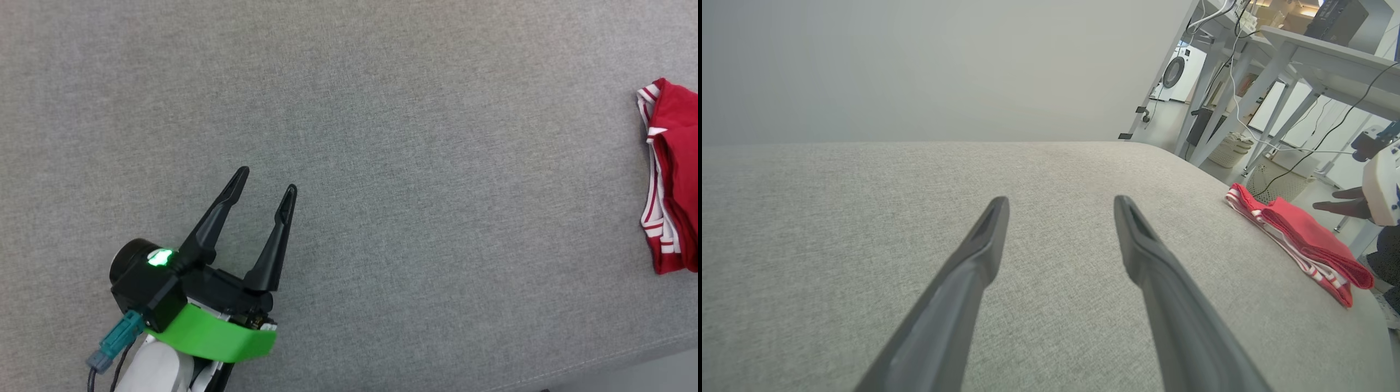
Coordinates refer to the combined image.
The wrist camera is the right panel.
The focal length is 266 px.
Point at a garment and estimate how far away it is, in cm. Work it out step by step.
Location: (1302, 240)
Edge pixels: (1287, 252), (1316, 220)
Span in the image = sqrt((1316 - 1287)^2 + (252 - 220)^2) = 43 px
True span ≈ 5.9 cm
Distance from the camera = focal length * true span / span in the image = 266 * 5.9 / 43 = 36.5 cm
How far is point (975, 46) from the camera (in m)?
0.48
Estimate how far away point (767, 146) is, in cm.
22.7
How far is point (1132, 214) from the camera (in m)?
0.09
